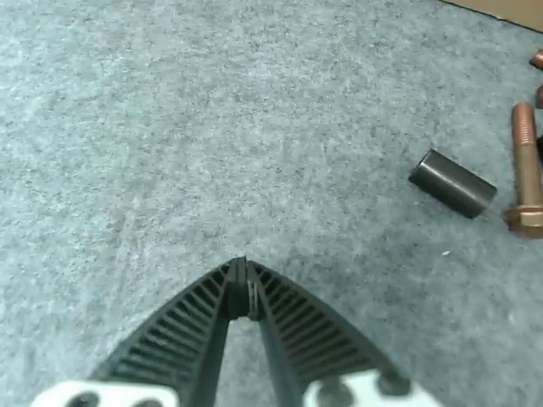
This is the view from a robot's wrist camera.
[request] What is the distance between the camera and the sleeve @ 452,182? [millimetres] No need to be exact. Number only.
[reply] 173
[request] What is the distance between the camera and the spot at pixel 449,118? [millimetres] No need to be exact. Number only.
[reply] 205
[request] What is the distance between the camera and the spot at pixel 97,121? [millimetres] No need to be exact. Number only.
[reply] 203
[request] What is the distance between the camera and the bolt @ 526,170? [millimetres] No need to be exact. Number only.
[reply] 181
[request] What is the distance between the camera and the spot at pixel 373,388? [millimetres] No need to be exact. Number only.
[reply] 72
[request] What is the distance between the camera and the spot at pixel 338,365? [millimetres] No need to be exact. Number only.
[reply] 79
